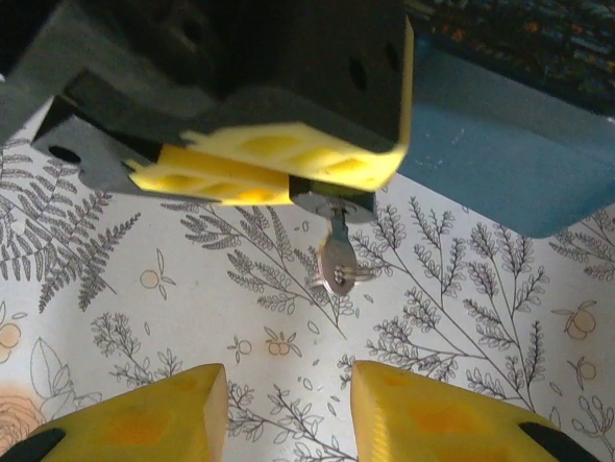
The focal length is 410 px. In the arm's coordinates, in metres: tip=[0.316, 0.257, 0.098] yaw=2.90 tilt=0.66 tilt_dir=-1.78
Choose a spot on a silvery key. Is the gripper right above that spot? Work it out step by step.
Silvery key: pixel (337, 264)
Where the gripper would land: (292, 352)
Gap right in the picture ~ 0.014 m
Gap up in the picture ~ 0.028 m
Picture right, in the arm's axes = (cos(yaw), sin(yaw)) = (cos(2.90), sin(2.90)) = (-0.971, 0.239)
Picture up, in the arm's axes = (-sin(yaw), cos(yaw)) = (-0.239, -0.971)
Move = gap right * picture right + gap up * picture up = 0.014 * (-0.971, 0.239) + 0.028 * (-0.239, -0.971) = (-0.020, -0.024) m
New position = tip + move = (0.316, 0.257) + (-0.020, -0.024) = (0.296, 0.233) m
Distance to move = sqrt((-0.020)**2 + (-0.024)**2) = 0.031 m
Lined up (within 0.02 m)? 0.031 >= 0.02, so no
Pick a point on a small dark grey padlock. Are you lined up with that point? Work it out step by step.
Small dark grey padlock: pixel (331, 200)
Where the gripper would land: (292, 352)
Gap right in the picture ~ 0.012 m
Gap up in the picture ~ 0.043 m
Picture right, in the arm's axes = (cos(yaw), sin(yaw)) = (cos(2.90), sin(2.90)) = (-0.971, 0.239)
Picture up, in the arm's axes = (-sin(yaw), cos(yaw)) = (-0.239, -0.971)
Move = gap right * picture right + gap up * picture up = 0.012 * (-0.971, 0.239) + 0.043 * (-0.239, -0.971) = (-0.022, -0.039) m
New position = tip + move = (0.316, 0.257) + (-0.022, -0.039) = (0.294, 0.218) m
Distance to move = sqrt((-0.022)**2 + (-0.039)**2) = 0.045 m
Lined up (within 0.02 m)? 0.045 >= 0.02, so no
